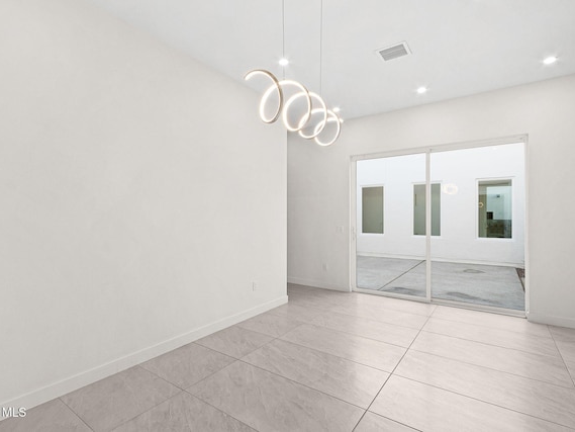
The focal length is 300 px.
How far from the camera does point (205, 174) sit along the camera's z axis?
134 inches

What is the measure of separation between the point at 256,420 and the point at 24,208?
218cm

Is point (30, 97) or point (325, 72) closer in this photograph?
point (30, 97)

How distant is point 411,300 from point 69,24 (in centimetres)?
543

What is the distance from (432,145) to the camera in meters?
4.72

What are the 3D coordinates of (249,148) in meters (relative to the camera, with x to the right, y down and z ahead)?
(-0.53, -0.93, 4.04)

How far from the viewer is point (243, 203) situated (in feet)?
12.9

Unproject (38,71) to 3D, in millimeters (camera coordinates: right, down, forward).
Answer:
(-1838, -1067, 2129)

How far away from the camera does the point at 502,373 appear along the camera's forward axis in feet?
8.60

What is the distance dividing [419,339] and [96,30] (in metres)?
4.37

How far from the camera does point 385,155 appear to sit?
5159 mm

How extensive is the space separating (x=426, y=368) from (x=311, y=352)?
3.43 ft

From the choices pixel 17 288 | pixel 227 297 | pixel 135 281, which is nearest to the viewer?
pixel 17 288

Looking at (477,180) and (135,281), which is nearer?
(135,281)

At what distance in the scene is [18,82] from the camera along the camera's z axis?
6.66 ft

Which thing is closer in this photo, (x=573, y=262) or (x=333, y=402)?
(x=333, y=402)

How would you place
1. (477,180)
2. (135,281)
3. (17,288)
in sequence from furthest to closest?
(477,180)
(135,281)
(17,288)

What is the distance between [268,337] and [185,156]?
2221 millimetres

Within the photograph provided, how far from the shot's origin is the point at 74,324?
2.29 metres

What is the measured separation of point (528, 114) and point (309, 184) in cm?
339

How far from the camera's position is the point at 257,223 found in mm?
4184

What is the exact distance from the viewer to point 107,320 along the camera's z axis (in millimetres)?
2501

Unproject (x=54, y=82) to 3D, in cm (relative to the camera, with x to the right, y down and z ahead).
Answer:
(-178, -102, 220)
